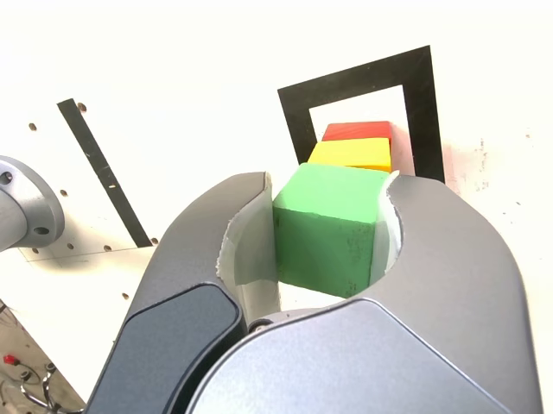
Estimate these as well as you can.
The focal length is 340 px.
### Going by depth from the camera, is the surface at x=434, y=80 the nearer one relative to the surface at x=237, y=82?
yes

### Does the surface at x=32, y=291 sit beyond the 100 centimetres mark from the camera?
no

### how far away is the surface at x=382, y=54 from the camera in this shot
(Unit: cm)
20.6

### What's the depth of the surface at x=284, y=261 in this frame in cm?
12.1

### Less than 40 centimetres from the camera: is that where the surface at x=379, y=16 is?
yes

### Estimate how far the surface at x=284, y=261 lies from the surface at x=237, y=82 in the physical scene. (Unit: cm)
16.2

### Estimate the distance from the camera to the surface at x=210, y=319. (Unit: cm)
6.6

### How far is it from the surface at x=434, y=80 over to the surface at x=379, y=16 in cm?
5.1

